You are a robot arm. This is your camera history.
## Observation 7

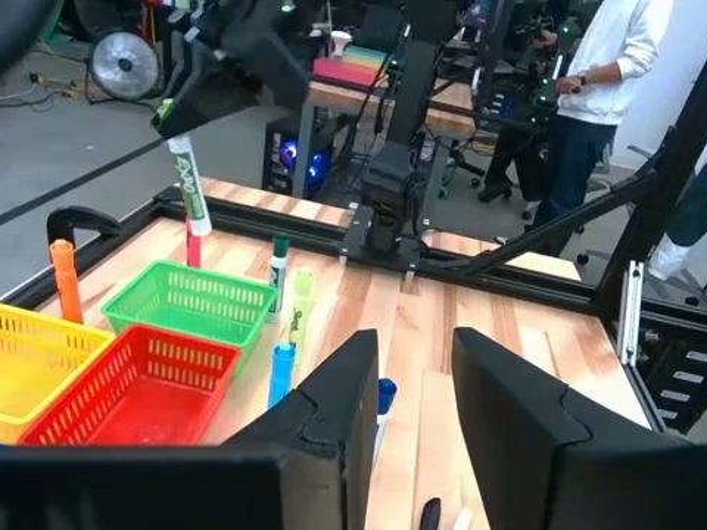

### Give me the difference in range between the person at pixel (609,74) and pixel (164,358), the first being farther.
Looks like 4.4 feet.

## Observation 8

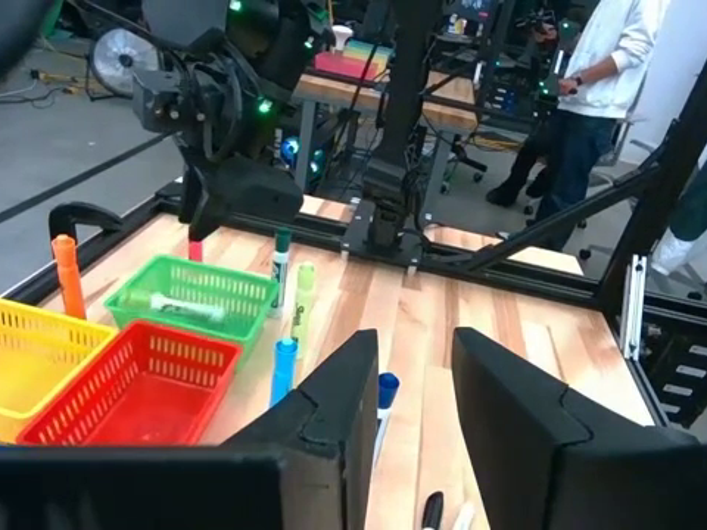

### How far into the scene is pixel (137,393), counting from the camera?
Roughly 1.5 feet from the viewpoint.

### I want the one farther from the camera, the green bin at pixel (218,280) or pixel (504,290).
It would be pixel (504,290).

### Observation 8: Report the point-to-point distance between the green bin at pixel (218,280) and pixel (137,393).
~0.5 feet

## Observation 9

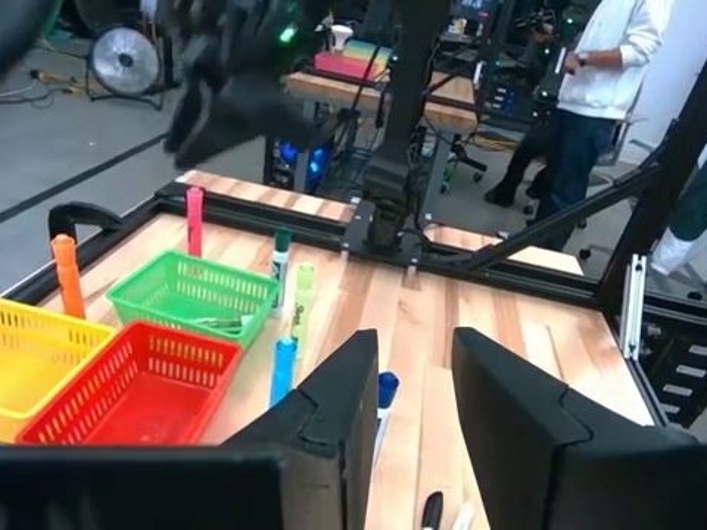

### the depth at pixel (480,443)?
The camera is 0.3 feet from pixel (480,443).

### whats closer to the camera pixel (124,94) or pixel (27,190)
Pixel (27,190) sits closer.

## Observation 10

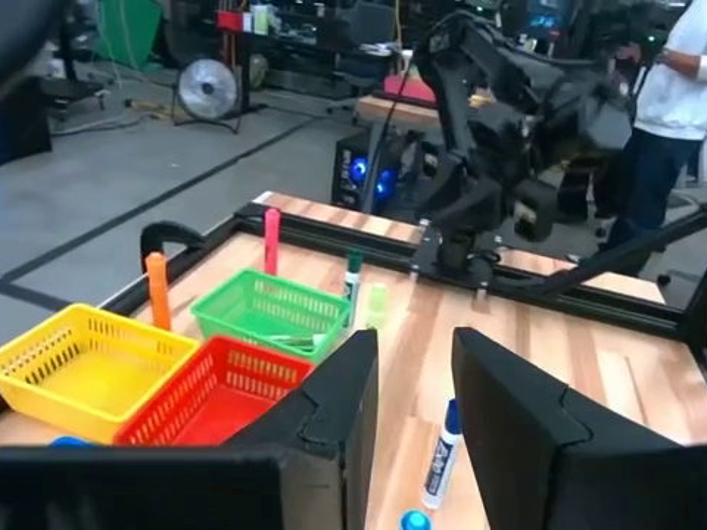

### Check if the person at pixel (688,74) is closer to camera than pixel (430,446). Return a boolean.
False

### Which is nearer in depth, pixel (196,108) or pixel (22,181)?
That's pixel (22,181).

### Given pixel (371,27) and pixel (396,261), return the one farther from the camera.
It's pixel (371,27).

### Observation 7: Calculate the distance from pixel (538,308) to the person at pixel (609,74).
Around 5.0 feet, point to point.

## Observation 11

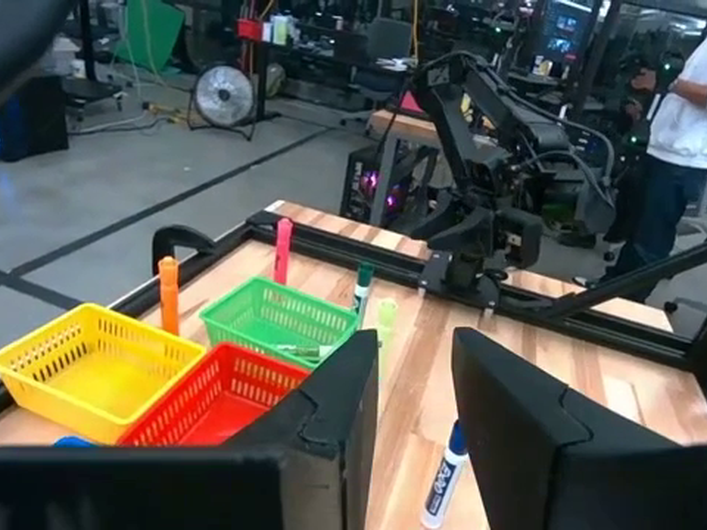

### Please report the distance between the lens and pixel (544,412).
Looks like 0.2 feet.

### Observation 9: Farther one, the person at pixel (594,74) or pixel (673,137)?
It would be the person at pixel (594,74).

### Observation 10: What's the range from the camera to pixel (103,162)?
Estimated at 10.7 feet.

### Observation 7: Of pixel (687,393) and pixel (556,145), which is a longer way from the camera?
Pixel (556,145) lies farther out.

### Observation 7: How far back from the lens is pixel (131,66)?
Maybe 12.2 feet.

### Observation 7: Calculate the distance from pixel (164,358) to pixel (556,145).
approx 6.8 feet

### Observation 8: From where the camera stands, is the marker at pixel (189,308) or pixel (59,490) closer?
Pixel (59,490), it seems.

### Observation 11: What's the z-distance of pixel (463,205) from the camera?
The depth is 2.0 feet.

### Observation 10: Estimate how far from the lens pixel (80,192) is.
Somewhere near 9.3 feet.

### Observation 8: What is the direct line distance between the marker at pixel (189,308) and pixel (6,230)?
Best guess: 6.9 feet.

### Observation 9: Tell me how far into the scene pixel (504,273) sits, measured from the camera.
Somewhere near 2.5 feet.

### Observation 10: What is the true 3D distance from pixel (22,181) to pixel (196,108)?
Close to 5.3 feet.

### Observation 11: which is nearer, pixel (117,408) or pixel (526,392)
It looks like pixel (526,392) is nearer.

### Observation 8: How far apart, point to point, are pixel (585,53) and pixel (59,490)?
Approximately 7.3 feet.

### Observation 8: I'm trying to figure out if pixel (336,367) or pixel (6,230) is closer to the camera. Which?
I'd say pixel (336,367).

